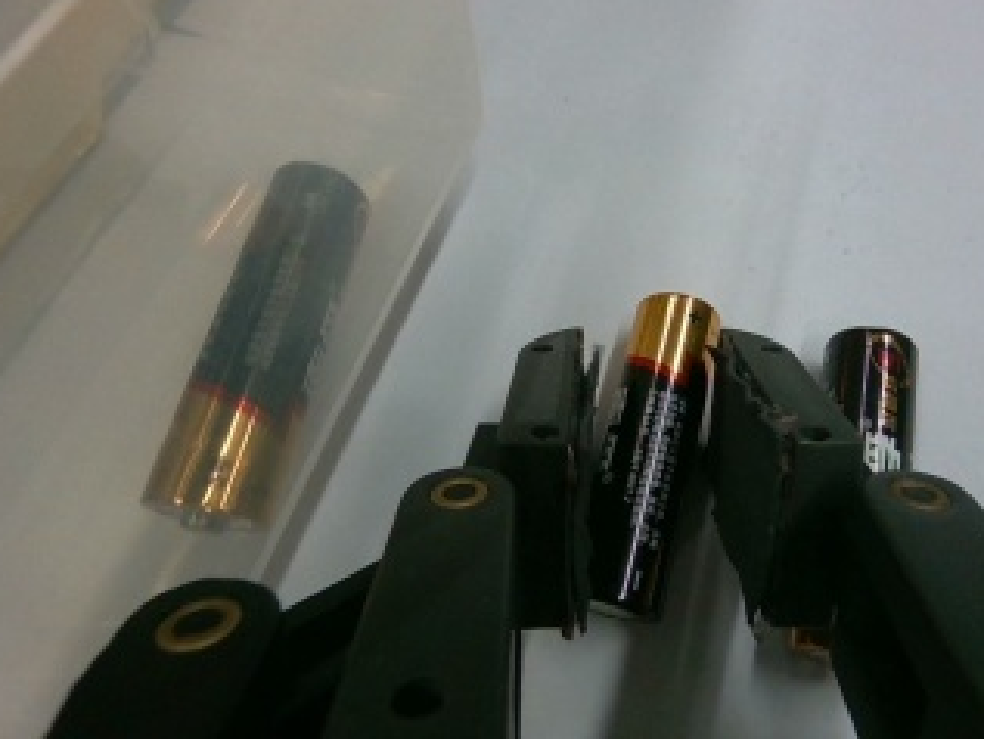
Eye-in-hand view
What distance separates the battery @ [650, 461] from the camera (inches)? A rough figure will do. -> 3 in
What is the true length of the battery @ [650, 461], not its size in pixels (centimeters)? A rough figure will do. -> 4 cm
